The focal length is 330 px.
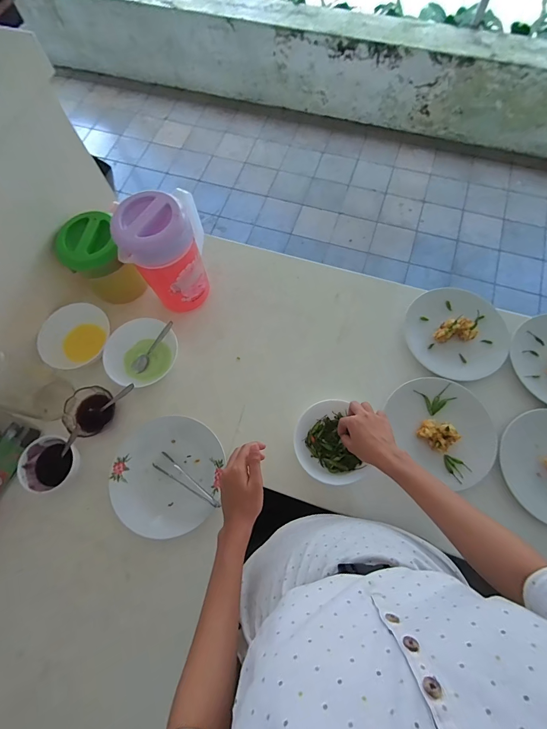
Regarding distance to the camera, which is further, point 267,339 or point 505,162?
point 505,162

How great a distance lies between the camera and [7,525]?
0.599 meters

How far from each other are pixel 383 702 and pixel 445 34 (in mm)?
2291

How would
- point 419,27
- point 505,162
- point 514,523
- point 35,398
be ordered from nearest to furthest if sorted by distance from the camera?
point 514,523 → point 35,398 → point 419,27 → point 505,162

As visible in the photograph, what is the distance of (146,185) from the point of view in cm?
186.1

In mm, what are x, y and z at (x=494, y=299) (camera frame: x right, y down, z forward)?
(1053, -312, 1591)

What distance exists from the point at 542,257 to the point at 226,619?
1.991 m

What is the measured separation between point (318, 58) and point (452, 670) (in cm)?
230.4

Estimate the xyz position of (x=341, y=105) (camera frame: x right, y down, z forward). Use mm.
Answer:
(383, -1462, 1877)

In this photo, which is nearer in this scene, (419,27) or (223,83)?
(419,27)

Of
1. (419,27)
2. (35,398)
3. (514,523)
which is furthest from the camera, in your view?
(419,27)

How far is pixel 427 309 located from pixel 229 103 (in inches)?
83.11

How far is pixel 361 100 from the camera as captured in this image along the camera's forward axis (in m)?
1.834

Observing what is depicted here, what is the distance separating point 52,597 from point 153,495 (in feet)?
0.759

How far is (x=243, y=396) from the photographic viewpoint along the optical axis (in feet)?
2.208

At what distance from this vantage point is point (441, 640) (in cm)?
22.2

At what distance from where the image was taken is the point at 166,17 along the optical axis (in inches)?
70.78

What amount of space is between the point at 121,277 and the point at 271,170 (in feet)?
4.741

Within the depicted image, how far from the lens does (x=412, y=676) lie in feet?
0.659

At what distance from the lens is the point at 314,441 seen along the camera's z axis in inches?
24.36

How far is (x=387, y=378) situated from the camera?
66.4cm

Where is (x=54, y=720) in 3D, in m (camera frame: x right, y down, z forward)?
(-0.337, 0.546, 0.511)
